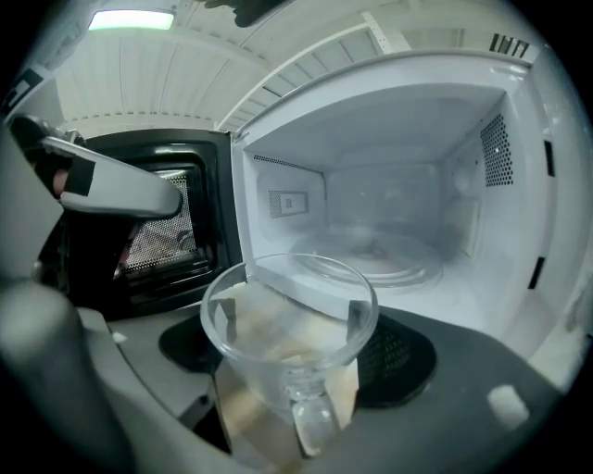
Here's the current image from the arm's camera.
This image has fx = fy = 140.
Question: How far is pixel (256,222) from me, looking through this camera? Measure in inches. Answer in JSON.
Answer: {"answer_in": 8}

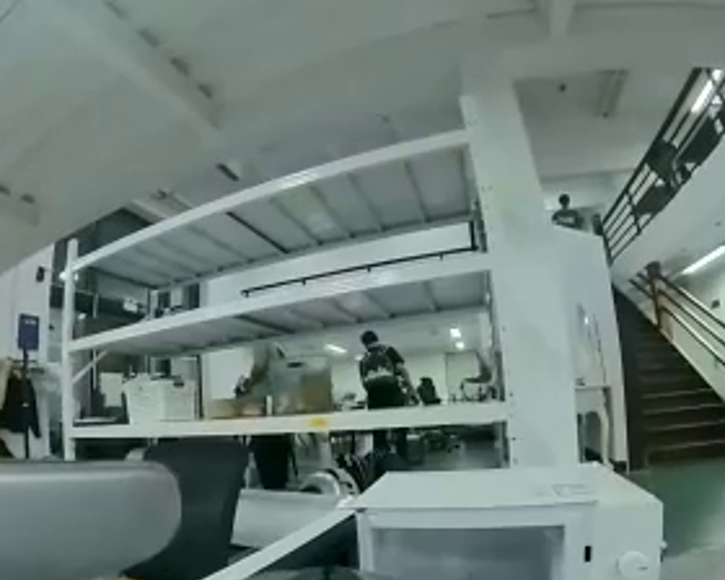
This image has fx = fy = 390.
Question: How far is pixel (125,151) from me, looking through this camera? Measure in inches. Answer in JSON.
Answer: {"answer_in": 98}

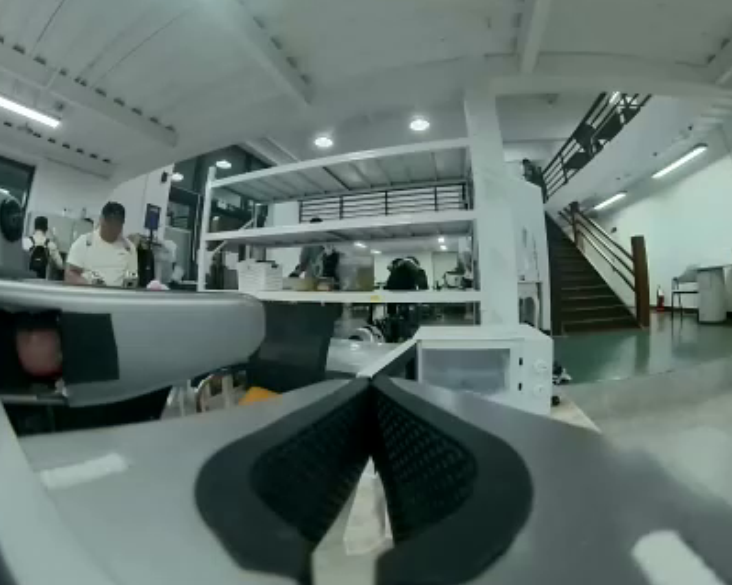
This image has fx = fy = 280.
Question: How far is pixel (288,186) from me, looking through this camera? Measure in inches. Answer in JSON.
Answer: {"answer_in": 79}

